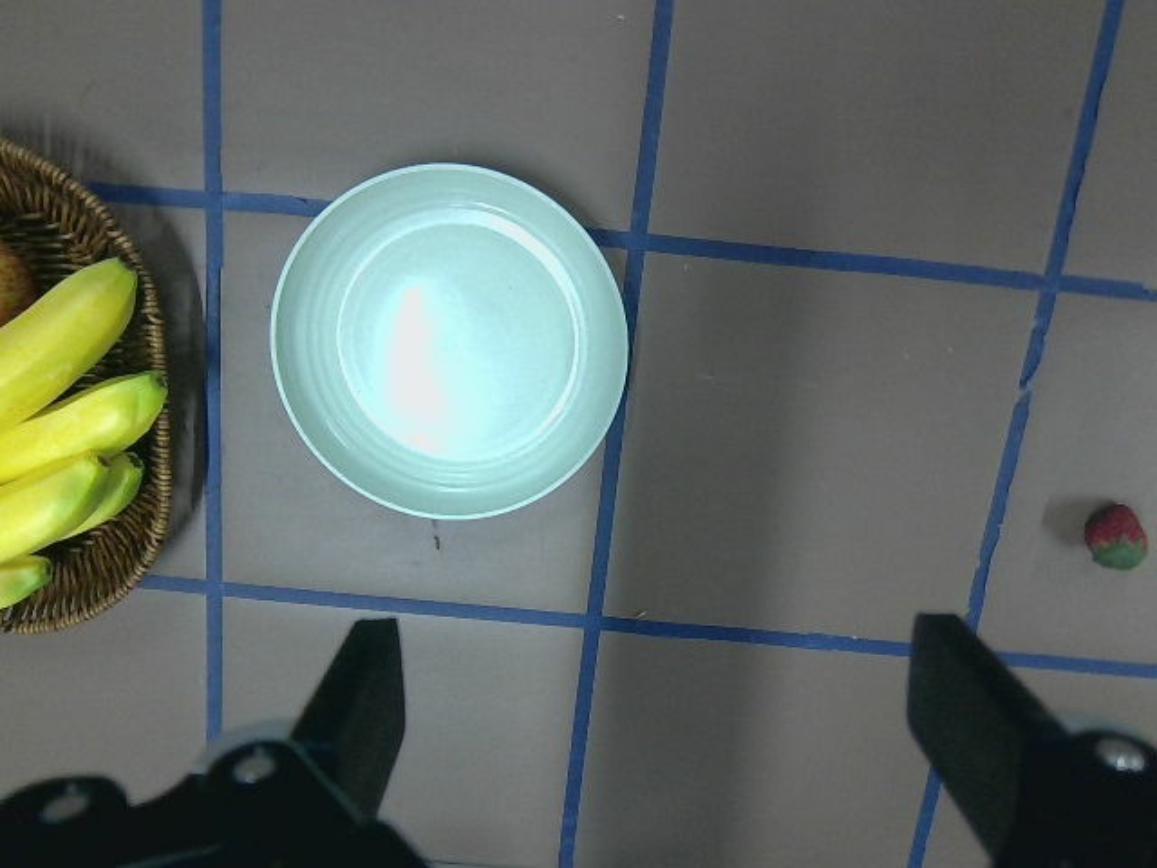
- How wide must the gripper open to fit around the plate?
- Probably around 19.4 cm.
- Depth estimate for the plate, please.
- 47.5 cm from the camera.
